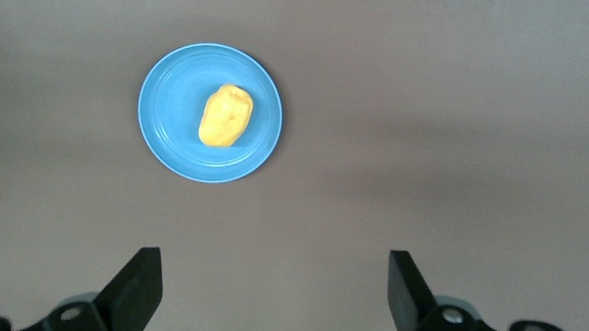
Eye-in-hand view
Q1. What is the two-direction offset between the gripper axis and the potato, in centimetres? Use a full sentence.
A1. For the TCP to aim directly at the potato, the required in-plane correction is 8.7 cm to the left and 2.0 cm up.

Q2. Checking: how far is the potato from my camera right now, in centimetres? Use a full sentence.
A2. From where the picture was taken, the potato is about 50.3 cm away.

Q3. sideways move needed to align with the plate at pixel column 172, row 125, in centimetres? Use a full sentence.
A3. Centering the tool tip on the plate calls for a sideways translation of 17.5 cm to the left.

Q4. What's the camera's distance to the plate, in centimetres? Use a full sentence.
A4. As far as I can tell, the plate is 55.4 cm from the camera.

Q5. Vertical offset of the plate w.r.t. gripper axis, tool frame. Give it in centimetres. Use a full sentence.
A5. To line the gripper up with the plate in its own frame, it must move 0.3 cm up.

